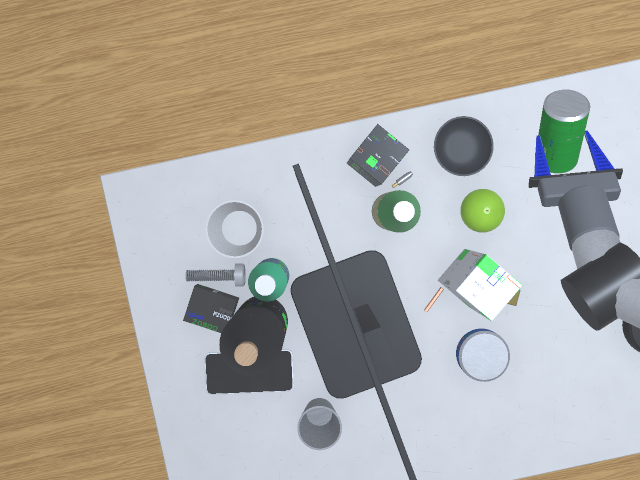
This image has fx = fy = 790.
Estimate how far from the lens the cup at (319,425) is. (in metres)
The camera is 1.34 m from the cup at (319,425).
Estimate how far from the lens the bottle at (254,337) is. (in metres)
The camera is 1.06 m from the bottle at (254,337).
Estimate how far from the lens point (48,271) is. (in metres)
The camera is 2.07 m from point (48,271).
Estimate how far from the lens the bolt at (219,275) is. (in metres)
The camera is 1.31 m from the bolt at (219,275).
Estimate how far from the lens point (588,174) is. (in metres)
The camera is 1.13 m from point (588,174).
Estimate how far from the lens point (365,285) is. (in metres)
The camera is 1.33 m from point (365,285).
